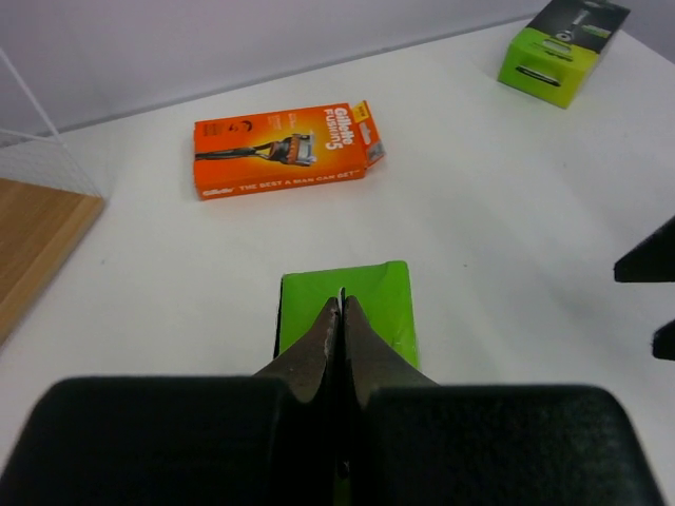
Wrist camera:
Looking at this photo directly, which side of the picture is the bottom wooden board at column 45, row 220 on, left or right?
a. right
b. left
b. left

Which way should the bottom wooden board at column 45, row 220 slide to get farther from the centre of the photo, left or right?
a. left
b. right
a. left

